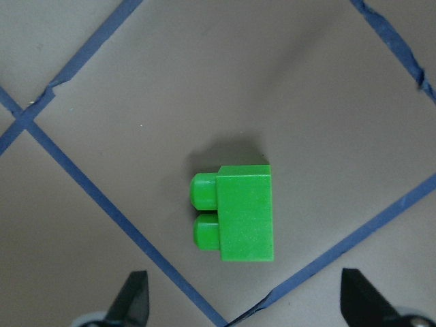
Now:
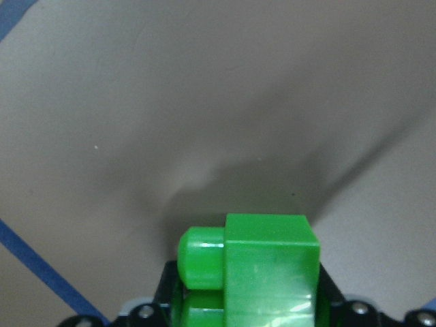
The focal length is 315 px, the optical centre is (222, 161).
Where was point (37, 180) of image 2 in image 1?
[105, 146]
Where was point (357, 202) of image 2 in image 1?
[303, 160]
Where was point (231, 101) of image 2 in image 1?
[222, 97]
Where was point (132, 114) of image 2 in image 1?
[162, 105]
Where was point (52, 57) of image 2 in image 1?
[116, 71]
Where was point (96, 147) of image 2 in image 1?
[141, 126]
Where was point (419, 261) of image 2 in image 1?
[345, 199]
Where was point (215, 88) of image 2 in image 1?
[212, 88]
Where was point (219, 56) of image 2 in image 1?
[214, 69]
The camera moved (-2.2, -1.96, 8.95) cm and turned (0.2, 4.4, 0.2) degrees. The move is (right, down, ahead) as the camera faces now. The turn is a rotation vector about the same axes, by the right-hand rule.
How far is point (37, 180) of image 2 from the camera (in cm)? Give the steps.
In image 1: (105, 146)
Lens distortion: small
With the camera's turn undone = (105, 146) rotated by (-0.2, -4.4, -0.2) degrees = (77, 147)
Disparity in x = 77 - 37 = 40 px
Pixels from centre = 77 - 222 = -145 px
Depth = (focal length · move right - pixels from centre · move ahead) / disparity = (315 · (-2.2) - (-145) · 8.95) / 40 = (-693 - (-1297.75)) / 40 = 604.75 / 40 = 15.1 cm
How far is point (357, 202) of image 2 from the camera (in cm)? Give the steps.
In image 1: (303, 160)
Lens distortion: small
With the camera's turn undone = (303, 160) rotated by (-0.2, -4.4, -0.2) degrees = (278, 161)
Disparity in x = 278 - 357 = -79 px
Pixels from centre = 278 - 222 = 56 px
Depth = (focal length · move right - pixels from centre · move ahead) / disparity = (315 · (-2.2) - 56 · 8.95) / (-79) = (-693 - 501.2) / (-79) = -1194.2 / (-79) = 15.1 cm
